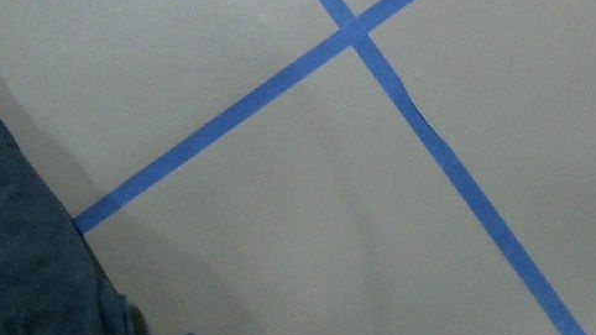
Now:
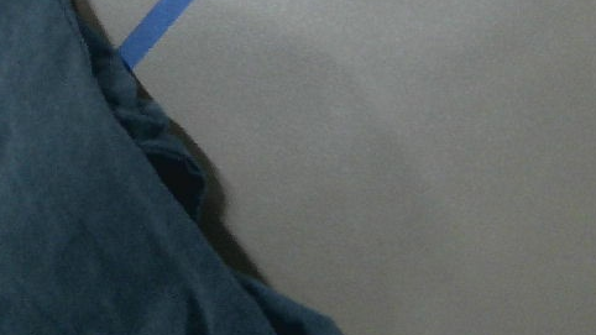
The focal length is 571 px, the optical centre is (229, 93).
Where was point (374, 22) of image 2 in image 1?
[250, 241]
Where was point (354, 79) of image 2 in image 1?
[232, 274]
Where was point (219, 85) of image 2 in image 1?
[145, 259]
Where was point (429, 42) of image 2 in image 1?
[279, 261]
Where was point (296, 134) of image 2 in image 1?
[190, 301]
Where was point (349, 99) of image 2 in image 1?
[227, 286]
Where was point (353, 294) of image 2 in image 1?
out of view
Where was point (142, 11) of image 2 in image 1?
[98, 194]
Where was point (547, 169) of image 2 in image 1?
out of view
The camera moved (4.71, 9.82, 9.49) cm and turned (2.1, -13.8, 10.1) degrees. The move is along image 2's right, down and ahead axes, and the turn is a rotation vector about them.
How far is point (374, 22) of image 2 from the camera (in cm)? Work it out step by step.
In image 1: (250, 241)
Lens distortion: small
Corrected for the turn = (250, 241) rotated by (-2.1, 13.8, -10.1) degrees = (422, 252)
Disparity in y = 252 - 22 = 230 px
Pixels from centre = 252 - 93 = 159 px
Depth = (focal length × move down - pixels from centre × move ahead) / disparity = (571 × 9.82 - 159 × 9.49) / 230 = (5607.22 - 1508.91) / 230 = 4098.31 / 230 = 17.8 cm
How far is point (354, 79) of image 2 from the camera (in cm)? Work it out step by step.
In image 1: (232, 274)
Lens distortion: small
Corrected for the turn = (232, 274) rotated by (-2.1, 13.8, -10.1) degrees = (409, 289)
Disparity in y = 289 - 79 = 210 px
Pixels from centre = 289 - 93 = 196 px
Depth = (focal length × move down - pixels from centre × move ahead) / disparity = (571 × 9.82 - 196 × 9.49) / 210 = (5607.22 - 1860.04) / 210 = 3747.18 / 210 = 17.8 cm
